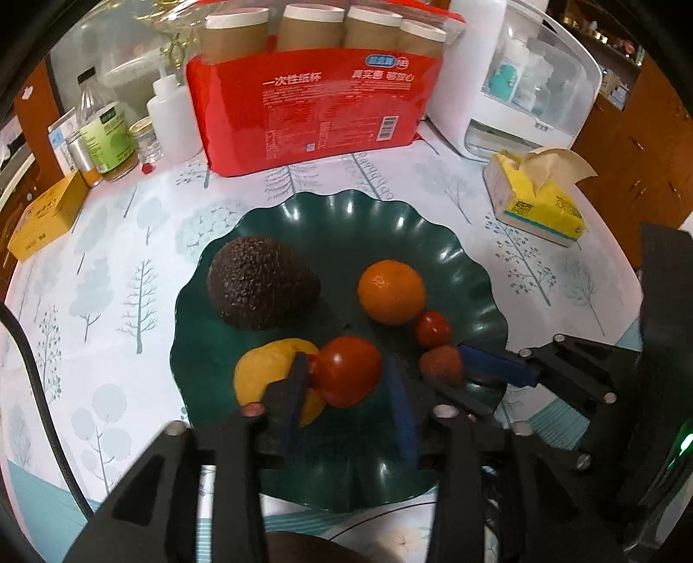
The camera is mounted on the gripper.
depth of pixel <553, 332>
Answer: Around 20.6 cm
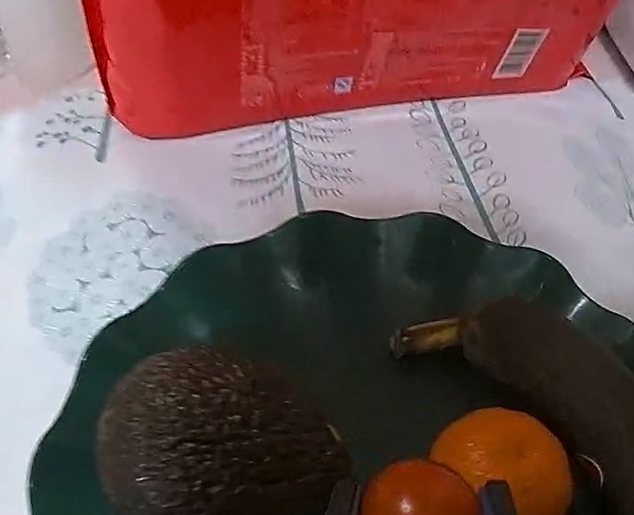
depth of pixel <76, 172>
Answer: Around 25.8 cm
